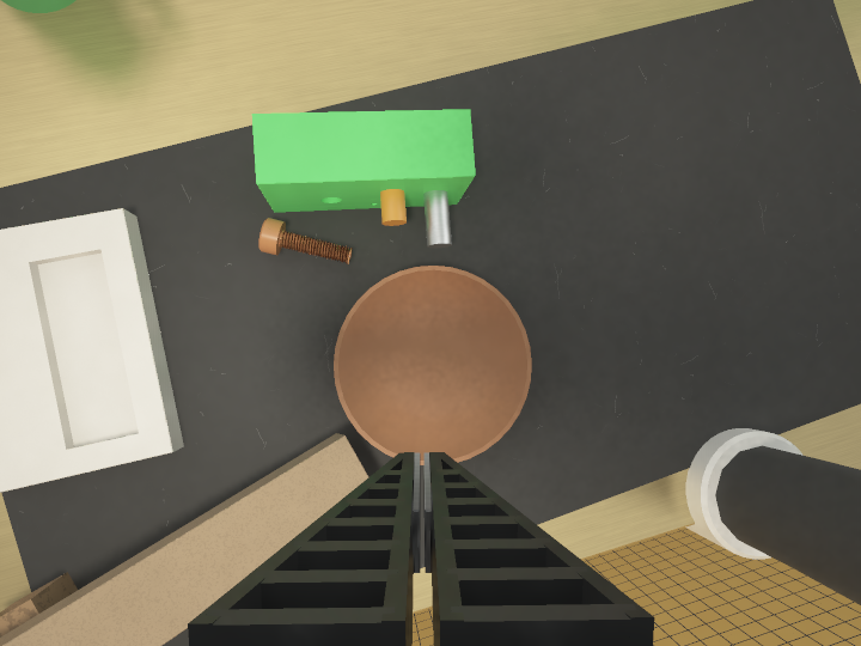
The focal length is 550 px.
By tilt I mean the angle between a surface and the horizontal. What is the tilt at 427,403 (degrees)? about 0°
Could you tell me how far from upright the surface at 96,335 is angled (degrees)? about 90°
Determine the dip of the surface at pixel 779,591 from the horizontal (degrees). about 90°
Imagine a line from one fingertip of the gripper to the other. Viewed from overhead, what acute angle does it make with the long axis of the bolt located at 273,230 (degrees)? about 13°
